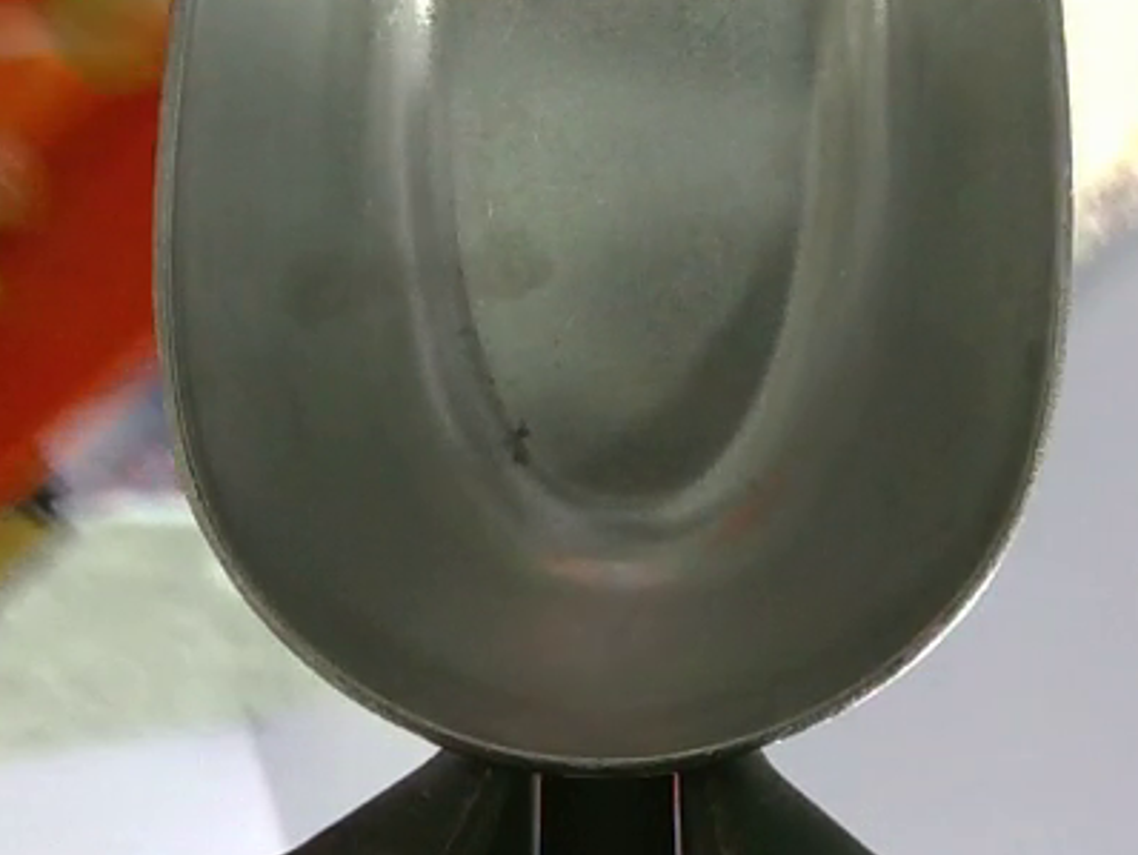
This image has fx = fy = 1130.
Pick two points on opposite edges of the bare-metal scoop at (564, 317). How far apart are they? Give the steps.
Physical span ≈ 8.1 cm
Edge pixels: (161, 317), (1059, 317)
Apparent span = 1059 - 161 = 898 px
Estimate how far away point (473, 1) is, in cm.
11.4
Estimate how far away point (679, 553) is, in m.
0.123
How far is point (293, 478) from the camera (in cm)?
10.7
